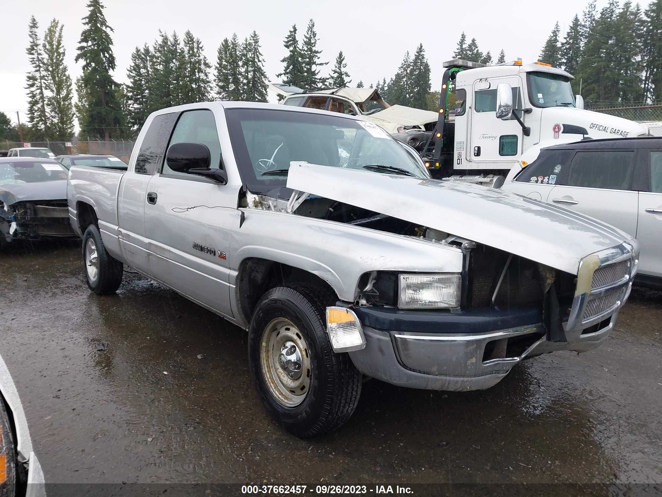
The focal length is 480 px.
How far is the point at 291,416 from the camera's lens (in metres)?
2.60

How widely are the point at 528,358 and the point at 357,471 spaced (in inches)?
43.5

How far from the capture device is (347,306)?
229 centimetres

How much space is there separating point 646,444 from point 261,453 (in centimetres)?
211

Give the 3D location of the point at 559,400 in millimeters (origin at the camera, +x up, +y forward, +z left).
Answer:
(-998, 3146, -1494)

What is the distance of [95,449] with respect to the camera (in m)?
2.58

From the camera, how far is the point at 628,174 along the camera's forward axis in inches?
201

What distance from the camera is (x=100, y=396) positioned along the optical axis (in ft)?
10.4

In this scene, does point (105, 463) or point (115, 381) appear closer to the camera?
point (105, 463)

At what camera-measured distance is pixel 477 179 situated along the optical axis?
9508 millimetres

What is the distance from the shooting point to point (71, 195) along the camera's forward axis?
575 centimetres

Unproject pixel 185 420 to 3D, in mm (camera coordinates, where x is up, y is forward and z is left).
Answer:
(-1025, 2865, 870)

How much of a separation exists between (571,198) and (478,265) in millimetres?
3769

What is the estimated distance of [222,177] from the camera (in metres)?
3.15

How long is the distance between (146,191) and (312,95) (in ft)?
34.2

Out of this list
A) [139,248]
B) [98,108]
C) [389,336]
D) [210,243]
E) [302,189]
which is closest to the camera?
[389,336]

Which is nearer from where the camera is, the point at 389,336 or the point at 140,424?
the point at 389,336

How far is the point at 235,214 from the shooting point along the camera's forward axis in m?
3.04

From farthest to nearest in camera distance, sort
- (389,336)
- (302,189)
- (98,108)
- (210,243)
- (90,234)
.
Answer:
(98,108) → (90,234) → (210,243) → (302,189) → (389,336)

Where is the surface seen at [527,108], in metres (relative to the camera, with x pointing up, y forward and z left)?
(2.67, 9.18, -3.76)

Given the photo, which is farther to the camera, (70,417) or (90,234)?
(90,234)

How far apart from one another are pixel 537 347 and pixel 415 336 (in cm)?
71

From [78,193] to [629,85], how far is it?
59.0 meters
